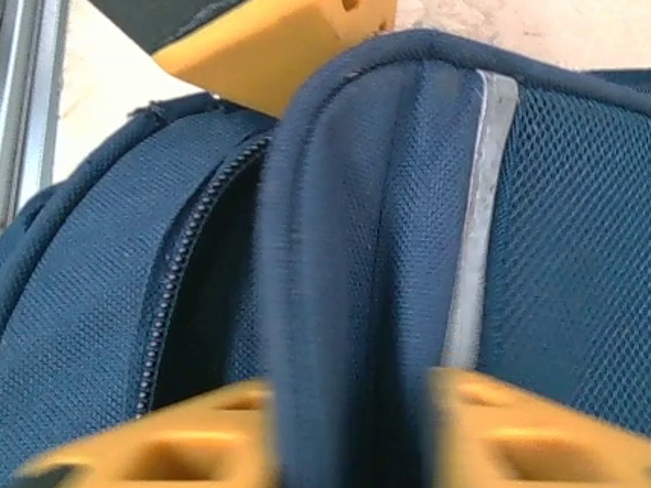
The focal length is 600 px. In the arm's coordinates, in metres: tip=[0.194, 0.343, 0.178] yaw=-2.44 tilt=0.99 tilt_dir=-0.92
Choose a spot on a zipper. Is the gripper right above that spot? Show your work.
Zipper: at (198, 216)
Where the gripper would land: (373, 409)
Gap right in the image ≈ -0.031 m
Gap up in the image ≈ 0.031 m
Image right, in the arm's axes = (cos(yaw), sin(yaw)) = (cos(-2.44), sin(-2.44)) = (-0.764, -0.645)
Image up, in the arm's axes = (-sin(yaw), cos(yaw)) = (0.645, -0.764)
Move = gap right × image right + gap up × image up = -0.031 × (-0.764, -0.645) + 0.031 × (0.645, -0.764) = (0.044, -0.004) m
New position = tip + move = (0.194, 0.343) + (0.044, -0.004) = (0.238, 0.339) m
Length of the move = √(0.044² + (-0.004)²) = 0.044 m
Lined up (within 0.02 m)? 0.044 ≥ 0.02, so no
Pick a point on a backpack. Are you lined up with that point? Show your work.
Backpack: at (616, 242)
Where the gripper would land: (373, 409)
Gap right in the image ≈ 0.044 m
Gap up in the image ≈ 0.029 m
Image right, in the arm's axes = (cos(yaw), sin(yaw)) = (cos(-2.44), sin(-2.44)) = (-0.764, -0.645)
Image up, in the arm's axes = (-sin(yaw), cos(yaw)) = (0.645, -0.764)
Move = gap right × image right + gap up × image up = 0.044 × (-0.764, -0.645) + 0.029 × (0.645, -0.764) = (-0.015, -0.051) m
New position = tip + move = (0.194, 0.343) + (-0.015, -0.051) = (0.179, 0.292) m
Length of the move = √((-0.015)² + (-0.051)²) = 0.053 m
Lined up (within 0.02 m)? 0.053 ≥ 0.02, so no
